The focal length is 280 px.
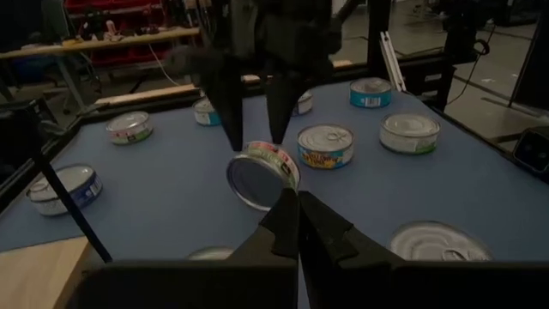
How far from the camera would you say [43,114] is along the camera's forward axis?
6.472 feet

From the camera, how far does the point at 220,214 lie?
0.353 metres

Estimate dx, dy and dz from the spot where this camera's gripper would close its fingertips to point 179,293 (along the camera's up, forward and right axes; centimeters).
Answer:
(0.1, -7.3, -2.3)

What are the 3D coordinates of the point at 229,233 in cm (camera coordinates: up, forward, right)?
(-8.9, 32.5, -5.5)

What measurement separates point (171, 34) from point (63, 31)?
1.239 metres

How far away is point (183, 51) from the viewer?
0.732ft

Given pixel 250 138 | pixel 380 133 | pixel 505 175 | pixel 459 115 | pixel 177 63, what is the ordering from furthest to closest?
1. pixel 459 115
2. pixel 250 138
3. pixel 380 133
4. pixel 505 175
5. pixel 177 63

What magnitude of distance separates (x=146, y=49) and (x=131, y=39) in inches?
37.38

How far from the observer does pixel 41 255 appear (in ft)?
0.878

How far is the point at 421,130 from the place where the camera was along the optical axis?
41.1 centimetres

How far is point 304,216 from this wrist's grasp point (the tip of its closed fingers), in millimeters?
25

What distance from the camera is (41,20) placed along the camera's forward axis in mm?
2912

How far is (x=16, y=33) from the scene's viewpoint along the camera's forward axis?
2.882 meters

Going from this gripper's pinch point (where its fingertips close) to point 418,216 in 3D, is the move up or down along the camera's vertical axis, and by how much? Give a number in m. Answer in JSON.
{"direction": "down", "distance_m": 0.049}

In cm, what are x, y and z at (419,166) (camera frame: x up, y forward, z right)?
(-1.3, 39.0, 20.3)

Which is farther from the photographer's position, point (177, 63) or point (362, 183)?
point (362, 183)

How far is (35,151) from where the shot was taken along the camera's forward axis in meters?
0.226

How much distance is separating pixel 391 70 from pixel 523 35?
438.5 cm

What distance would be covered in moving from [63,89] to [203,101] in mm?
3576

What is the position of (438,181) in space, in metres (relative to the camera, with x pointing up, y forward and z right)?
(-0.032, 0.361, 0.212)

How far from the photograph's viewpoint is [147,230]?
342 mm

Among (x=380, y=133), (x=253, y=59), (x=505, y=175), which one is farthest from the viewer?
(x=380, y=133)

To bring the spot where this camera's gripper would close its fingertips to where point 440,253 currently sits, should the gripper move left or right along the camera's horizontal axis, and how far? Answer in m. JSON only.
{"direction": "right", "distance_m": 0.133}

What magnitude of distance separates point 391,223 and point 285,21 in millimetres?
238

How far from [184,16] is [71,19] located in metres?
1.222

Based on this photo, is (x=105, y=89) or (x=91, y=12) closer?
(x=91, y=12)

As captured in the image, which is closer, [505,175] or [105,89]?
[505,175]
